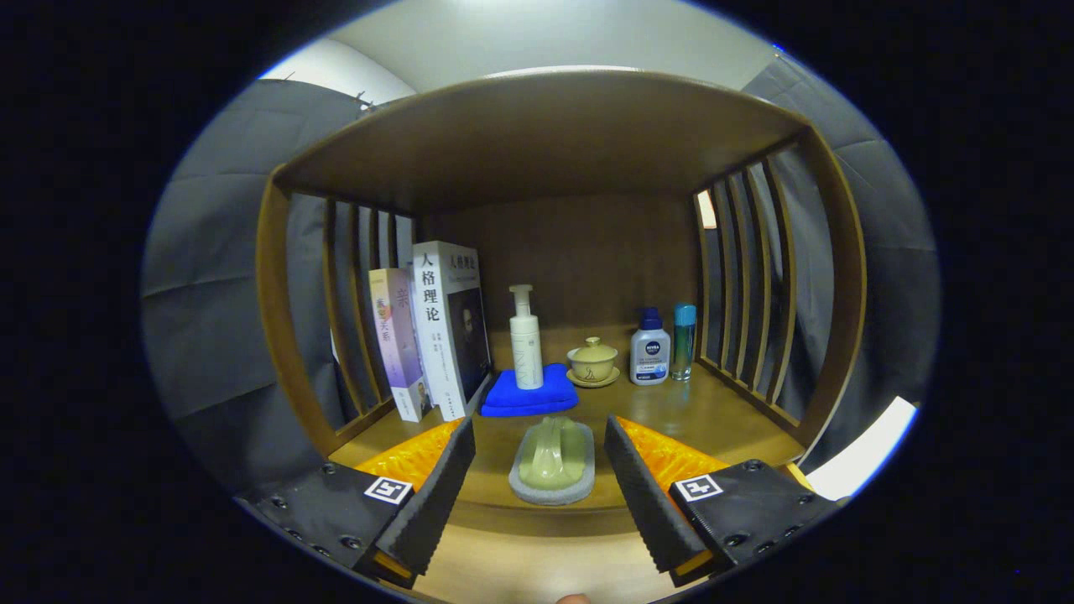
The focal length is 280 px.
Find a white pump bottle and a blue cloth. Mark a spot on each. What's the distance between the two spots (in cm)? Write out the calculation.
White pump bottle: at (523, 321), depth ~ 39.2 cm
Blue cloth: at (508, 401), depth ~ 35.1 cm
Gap in the image plane ~ 12.4 cm
Depth gap = 39.2 - 35.1 = 4.1 cm
Straight-line distance = sqrt(gap in the image plane**2 + depth gap**2) = sqrt(12.4**2 + 4.1**2) = 13.1 cm
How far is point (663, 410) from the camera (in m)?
0.32
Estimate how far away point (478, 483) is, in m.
0.21
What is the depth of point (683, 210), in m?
0.43
